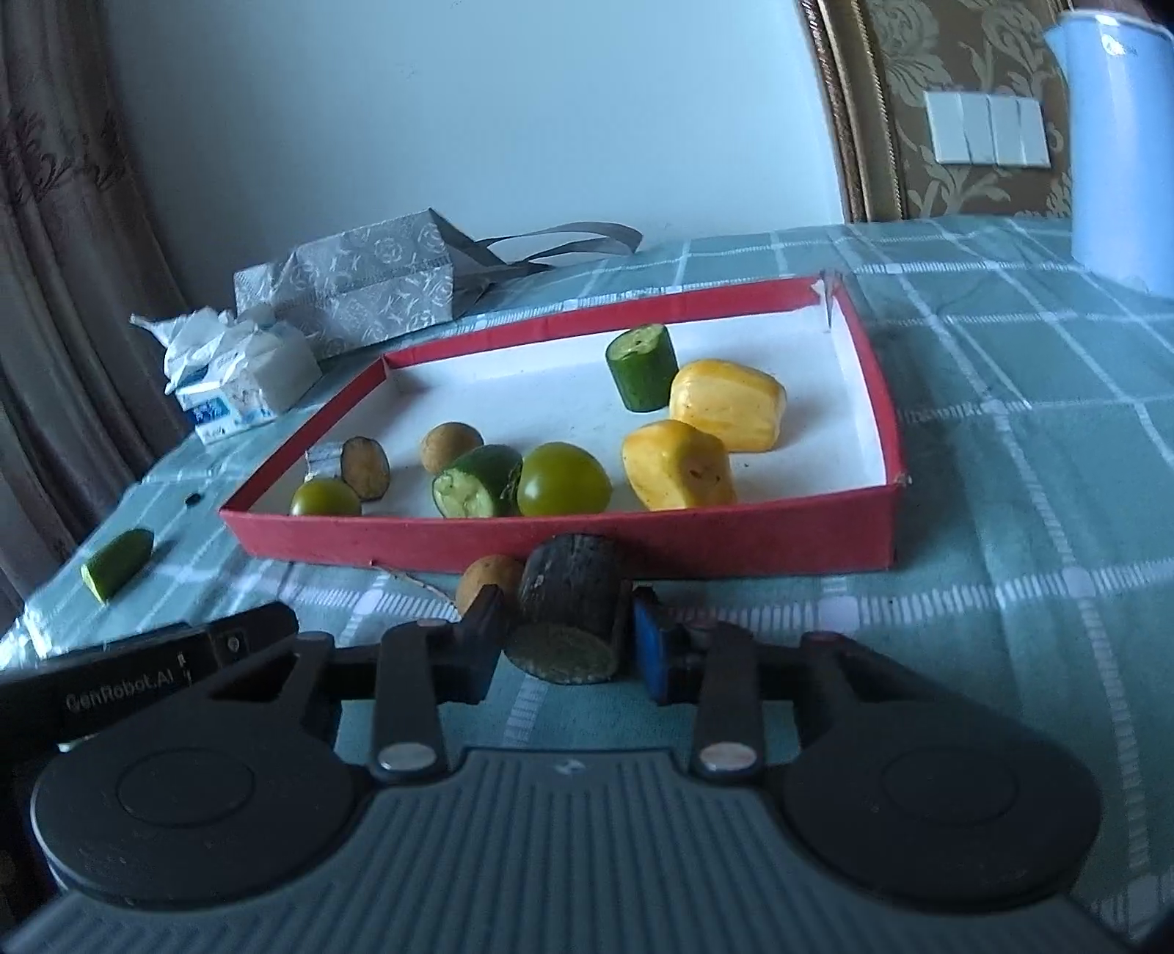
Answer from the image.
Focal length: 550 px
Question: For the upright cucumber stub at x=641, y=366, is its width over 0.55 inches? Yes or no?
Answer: yes

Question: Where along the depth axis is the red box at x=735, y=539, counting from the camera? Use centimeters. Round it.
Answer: 15 centimeters

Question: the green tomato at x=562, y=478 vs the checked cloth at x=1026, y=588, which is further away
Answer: the green tomato

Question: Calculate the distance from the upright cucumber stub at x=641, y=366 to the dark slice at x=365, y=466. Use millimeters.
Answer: 147 millimeters

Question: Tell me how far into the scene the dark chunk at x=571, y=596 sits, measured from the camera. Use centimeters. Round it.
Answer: 13 centimeters

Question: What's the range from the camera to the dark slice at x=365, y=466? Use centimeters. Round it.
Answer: 27 centimeters

